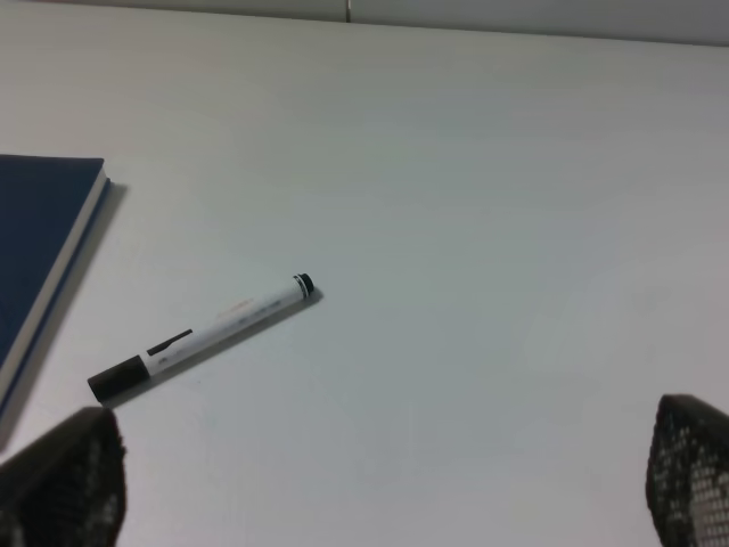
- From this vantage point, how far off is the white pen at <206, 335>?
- 0.413 m
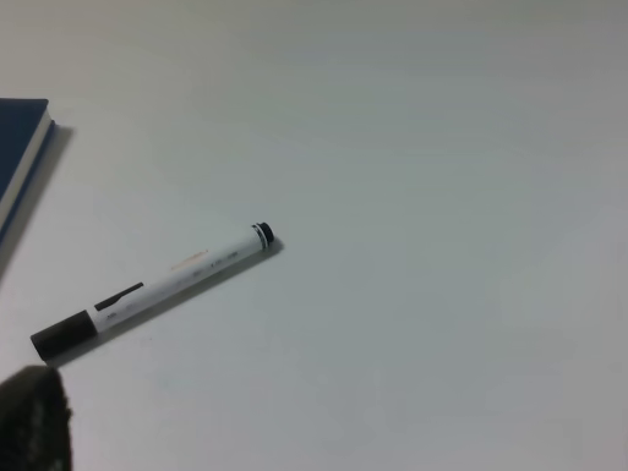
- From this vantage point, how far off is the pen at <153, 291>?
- 0.413 m
